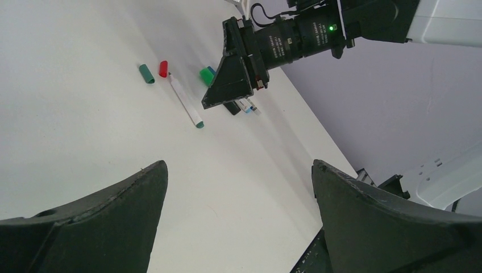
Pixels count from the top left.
Q1. From the wrist camera view, how far is the small green plastic cap at (206, 75) from the fingertips? No need to be exact.
A1. 0.34 m

